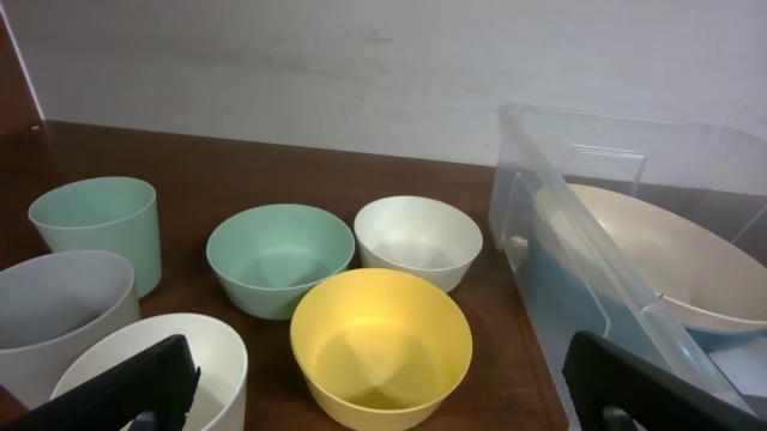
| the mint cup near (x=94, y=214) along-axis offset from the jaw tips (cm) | 21 |
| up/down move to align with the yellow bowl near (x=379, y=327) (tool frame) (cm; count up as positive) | -14 |
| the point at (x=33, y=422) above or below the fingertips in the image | below |
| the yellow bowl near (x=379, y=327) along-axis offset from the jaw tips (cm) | 17 |
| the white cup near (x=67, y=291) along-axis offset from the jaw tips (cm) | 12 |
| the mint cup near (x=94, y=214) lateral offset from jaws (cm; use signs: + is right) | -24 |
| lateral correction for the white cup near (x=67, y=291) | left |
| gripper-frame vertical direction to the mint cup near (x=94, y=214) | down |
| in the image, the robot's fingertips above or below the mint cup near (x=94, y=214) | below |
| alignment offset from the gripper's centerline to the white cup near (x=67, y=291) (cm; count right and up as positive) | -20, -7 |
